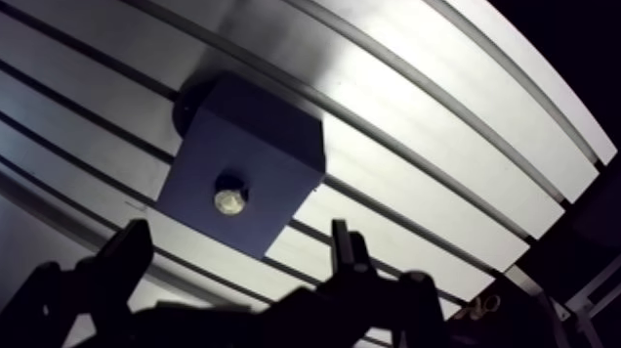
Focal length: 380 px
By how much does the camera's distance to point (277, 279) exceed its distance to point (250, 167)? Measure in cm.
14.4 centimeters
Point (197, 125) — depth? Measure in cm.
18.4 centimeters
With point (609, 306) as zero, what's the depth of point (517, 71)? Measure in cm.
-167.3 centimeters
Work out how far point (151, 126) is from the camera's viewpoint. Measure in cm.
26.1 centimeters
